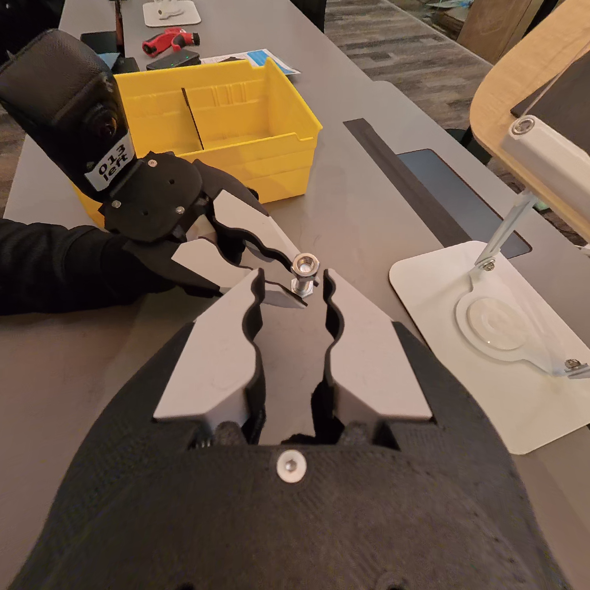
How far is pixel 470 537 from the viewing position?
4.1 cm

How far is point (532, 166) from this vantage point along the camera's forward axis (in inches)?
6.75

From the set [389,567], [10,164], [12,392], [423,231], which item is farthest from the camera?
[10,164]

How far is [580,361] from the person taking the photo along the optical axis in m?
0.27

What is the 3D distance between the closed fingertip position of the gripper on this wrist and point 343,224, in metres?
0.24

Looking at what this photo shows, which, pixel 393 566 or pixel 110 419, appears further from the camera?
pixel 110 419

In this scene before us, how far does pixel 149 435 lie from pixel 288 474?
0.03 m

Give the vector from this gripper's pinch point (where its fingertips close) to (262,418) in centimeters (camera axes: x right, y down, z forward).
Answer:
(-3.1, 13.4, 8.5)

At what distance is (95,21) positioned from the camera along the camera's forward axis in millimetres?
767

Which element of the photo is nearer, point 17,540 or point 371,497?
point 371,497

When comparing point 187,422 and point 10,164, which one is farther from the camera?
point 10,164

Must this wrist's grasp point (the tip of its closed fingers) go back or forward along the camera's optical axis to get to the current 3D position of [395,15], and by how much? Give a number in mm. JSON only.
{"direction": "forward", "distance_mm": 2755}

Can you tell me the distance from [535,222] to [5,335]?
0.70m

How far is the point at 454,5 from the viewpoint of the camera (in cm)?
269.0

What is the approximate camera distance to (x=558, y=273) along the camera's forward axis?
1.088ft

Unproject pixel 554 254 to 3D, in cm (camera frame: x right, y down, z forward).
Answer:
(36.5, -5.6, 34.8)

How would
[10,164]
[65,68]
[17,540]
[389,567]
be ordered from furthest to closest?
[10,164]
[17,540]
[65,68]
[389,567]

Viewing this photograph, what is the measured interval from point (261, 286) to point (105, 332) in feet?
0.82

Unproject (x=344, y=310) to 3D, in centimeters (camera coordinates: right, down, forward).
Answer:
(2.0, 0.6, 9.9)

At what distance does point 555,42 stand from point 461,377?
280mm

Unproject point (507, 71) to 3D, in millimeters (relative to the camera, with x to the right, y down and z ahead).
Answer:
(169, -178, 197)

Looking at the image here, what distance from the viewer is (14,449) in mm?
220

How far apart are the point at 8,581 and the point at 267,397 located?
22.2 centimetres

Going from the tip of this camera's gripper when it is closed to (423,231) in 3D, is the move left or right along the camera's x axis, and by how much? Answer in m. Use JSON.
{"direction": "right", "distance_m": 0.188}

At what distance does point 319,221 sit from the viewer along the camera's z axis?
0.37m

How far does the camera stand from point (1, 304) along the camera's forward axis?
261 mm

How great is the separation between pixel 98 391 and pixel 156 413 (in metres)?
0.25
